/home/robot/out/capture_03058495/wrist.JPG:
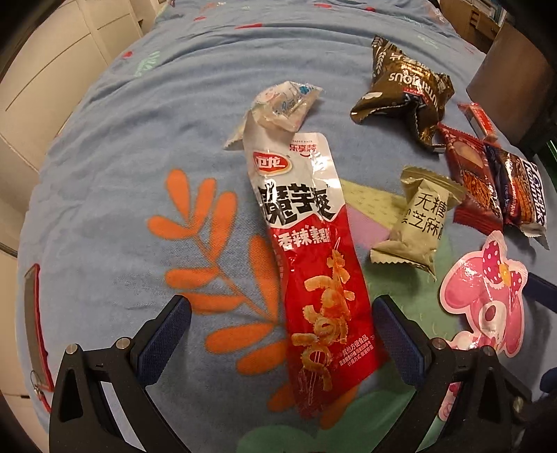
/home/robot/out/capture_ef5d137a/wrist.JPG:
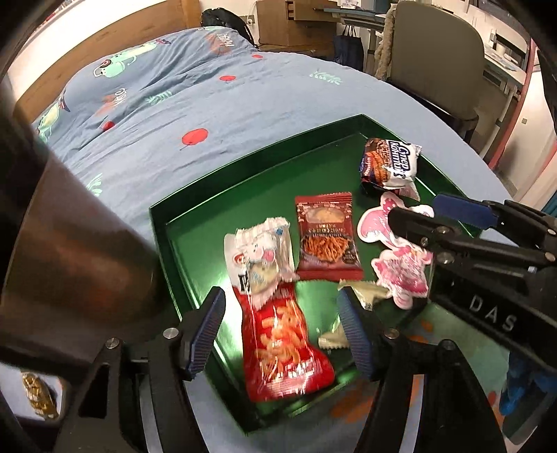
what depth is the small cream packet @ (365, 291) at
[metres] 0.14
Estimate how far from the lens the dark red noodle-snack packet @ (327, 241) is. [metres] 0.18
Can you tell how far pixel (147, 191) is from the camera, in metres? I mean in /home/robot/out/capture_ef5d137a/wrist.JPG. 0.23
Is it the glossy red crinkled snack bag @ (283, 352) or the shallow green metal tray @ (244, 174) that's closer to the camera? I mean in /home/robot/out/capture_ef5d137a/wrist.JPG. glossy red crinkled snack bag
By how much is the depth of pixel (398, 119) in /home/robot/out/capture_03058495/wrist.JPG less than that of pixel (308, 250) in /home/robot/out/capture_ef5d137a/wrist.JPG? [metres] 0.06
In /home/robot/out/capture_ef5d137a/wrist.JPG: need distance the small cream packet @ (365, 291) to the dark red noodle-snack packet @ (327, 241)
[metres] 0.06
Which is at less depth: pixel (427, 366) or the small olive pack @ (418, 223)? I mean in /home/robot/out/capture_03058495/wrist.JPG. pixel (427, 366)
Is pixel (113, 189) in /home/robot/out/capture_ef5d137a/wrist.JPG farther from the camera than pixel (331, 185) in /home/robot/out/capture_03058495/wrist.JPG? Yes
